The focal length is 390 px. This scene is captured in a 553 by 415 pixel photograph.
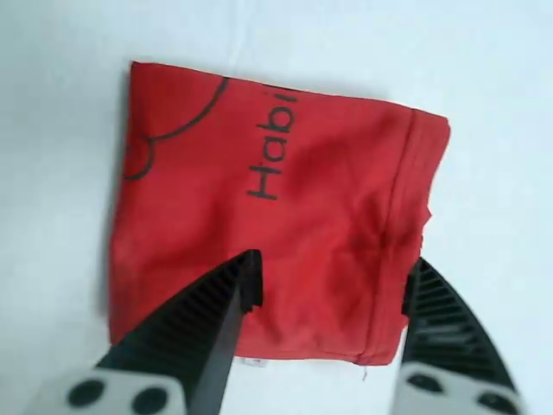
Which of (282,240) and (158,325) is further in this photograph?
(282,240)

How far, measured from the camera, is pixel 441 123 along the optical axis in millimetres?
198

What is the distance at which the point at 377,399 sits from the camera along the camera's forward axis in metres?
0.239

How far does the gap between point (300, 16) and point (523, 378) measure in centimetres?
26.7

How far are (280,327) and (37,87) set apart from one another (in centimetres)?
16.6

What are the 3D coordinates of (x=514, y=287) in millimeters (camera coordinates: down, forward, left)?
(54, 251, -155)

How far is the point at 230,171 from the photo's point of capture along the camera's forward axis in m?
0.195

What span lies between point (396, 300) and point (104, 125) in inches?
6.75

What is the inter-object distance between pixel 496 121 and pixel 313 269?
0.481 feet

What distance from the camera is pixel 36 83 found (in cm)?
19.0

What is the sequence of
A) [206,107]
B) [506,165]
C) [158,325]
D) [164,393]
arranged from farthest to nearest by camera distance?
[506,165] → [206,107] → [158,325] → [164,393]

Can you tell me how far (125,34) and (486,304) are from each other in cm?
26.0

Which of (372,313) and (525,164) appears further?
(525,164)

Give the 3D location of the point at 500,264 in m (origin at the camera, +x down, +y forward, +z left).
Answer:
(0.039, 0.248, -0.144)

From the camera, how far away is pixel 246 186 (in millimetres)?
196

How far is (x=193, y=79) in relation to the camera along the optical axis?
0.188m

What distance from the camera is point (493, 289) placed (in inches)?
9.78

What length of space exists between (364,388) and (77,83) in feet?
0.758

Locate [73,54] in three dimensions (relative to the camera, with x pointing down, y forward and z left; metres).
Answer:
(-0.072, 0.192, 0.097)

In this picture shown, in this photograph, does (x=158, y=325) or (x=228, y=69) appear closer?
(x=158, y=325)

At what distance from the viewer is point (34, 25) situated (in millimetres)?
187

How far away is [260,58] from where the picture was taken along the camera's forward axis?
0.685ft

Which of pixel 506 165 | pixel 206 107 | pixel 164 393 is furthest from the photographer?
pixel 506 165
